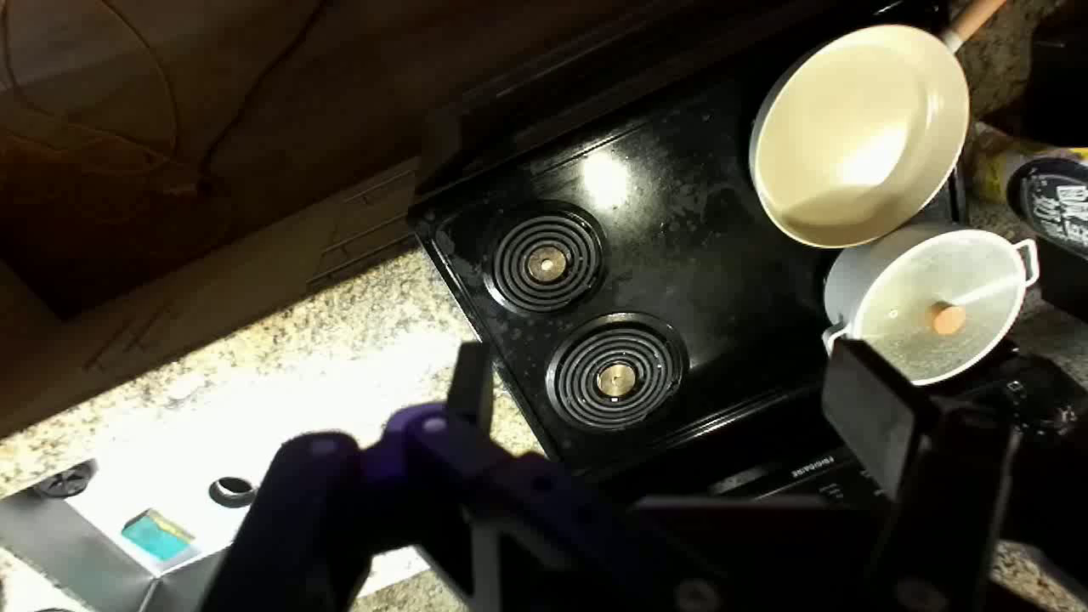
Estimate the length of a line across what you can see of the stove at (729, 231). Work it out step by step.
True size ≈ 60.5 cm
Opposite edges: (664, 85), (834, 466)
Size in the image = √((834 - 664)² + (466 - 85)²) = 417 px
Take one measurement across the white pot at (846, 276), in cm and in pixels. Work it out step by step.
True size ≈ 26.4 cm
Opposite edges: (826, 282), (1014, 320)
Size in the image = √((1014 - 826)² + (320 - 282)²) = 192 px
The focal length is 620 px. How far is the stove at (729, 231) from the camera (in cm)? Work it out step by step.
Depth = focal length × true size / size in the image = 620 × 60.5 / 417 = 90.0 cm
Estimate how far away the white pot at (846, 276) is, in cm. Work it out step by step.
Depth = focal length × true size / size in the image = 620 × 26.4 / 192 = 85.2 cm
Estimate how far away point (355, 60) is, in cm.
150.6
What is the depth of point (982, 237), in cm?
85.3
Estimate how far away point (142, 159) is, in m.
1.56
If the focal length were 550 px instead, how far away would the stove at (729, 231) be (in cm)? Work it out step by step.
Depth = focal length × true size / size in the image = 550 × 60.5 / 417 = 79.8 cm
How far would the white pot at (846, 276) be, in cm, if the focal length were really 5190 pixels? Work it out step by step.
Depth = focal length × true size / size in the image = 5190 × 26.4 / 192 = 713.6 cm
